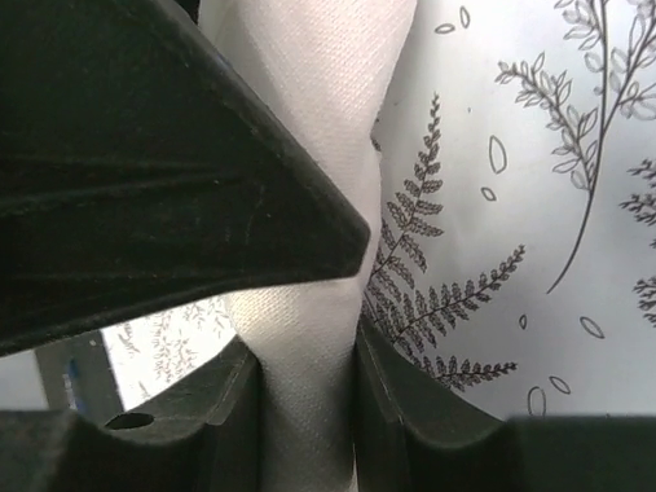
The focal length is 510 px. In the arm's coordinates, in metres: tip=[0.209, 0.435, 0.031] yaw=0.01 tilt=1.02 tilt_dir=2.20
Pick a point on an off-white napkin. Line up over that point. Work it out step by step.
Off-white napkin: at (308, 20)
Going straight down, the gripper lands at: (340, 317)
Gap right in the image ≈ 0.027 m (as if seen from straight overhead; perspective puts the point's pixel left of the landing spot)
Gap up in the image ≈ 0.073 m
Image right, in the arm's axes = (cos(yaw), sin(yaw)) = (cos(0.01), sin(0.01)) = (1.000, 0.010)
Image up, in the arm's axes = (-sin(yaw), cos(yaw)) = (-0.010, 1.000)
Move = gap right × image right + gap up × image up = 0.027 × (1.000, 0.010) + 0.073 × (-0.010, 1.000) = (0.026, 0.073) m
Goal = tip + move = (0.209, 0.435) + (0.026, 0.073) = (0.235, 0.508) m
Distance to move = √(0.026² + 0.073²) = 0.077 m
Lined up already (within 0.02 m)? 0.077 ≥ 0.02, so no
